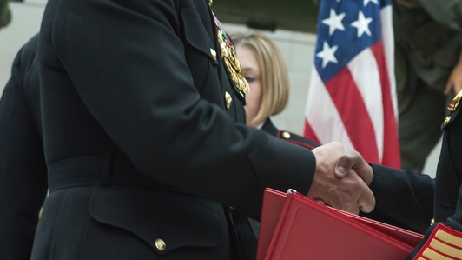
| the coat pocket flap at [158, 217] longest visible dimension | 0.17 metres. |
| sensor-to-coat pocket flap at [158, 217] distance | 1.87 metres. |
